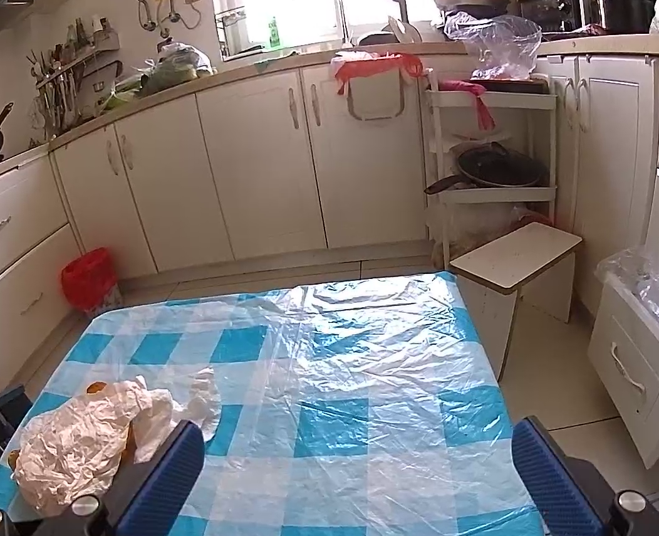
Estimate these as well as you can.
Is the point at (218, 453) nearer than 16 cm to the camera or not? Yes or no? No
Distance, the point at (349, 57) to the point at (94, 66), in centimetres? 141.2 cm
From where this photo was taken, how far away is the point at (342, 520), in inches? 8.0 in
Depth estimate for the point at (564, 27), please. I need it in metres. 0.920 m
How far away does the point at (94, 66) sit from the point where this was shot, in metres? 1.499 m
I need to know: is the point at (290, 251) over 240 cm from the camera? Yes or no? No
